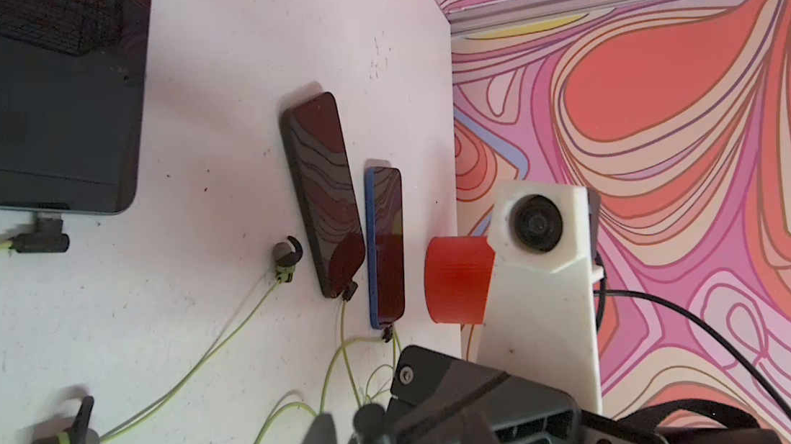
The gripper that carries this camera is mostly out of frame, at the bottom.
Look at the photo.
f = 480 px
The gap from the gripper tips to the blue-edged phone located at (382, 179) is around 385mm.
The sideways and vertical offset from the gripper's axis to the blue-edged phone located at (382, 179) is 13mm to the left and 137mm down.
